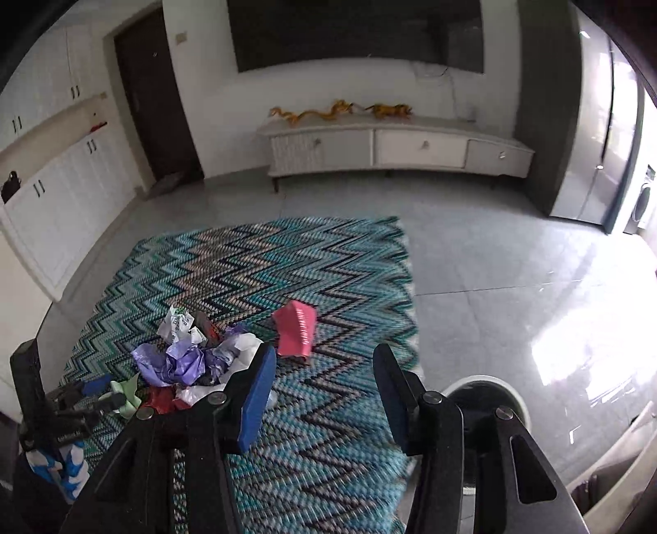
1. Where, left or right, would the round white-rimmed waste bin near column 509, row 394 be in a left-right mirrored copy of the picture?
Left
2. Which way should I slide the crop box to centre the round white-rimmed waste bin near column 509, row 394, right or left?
Right
